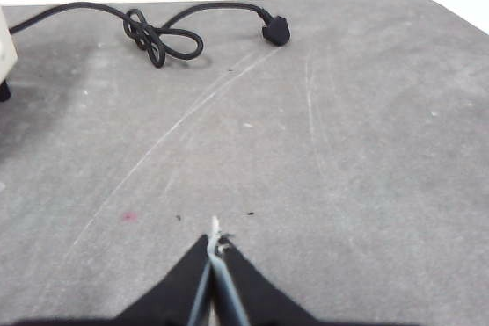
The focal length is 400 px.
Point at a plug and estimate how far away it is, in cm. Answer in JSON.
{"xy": [274, 29], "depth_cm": 52.7}
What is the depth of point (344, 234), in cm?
27.2
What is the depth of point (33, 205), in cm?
29.5
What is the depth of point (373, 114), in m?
0.393
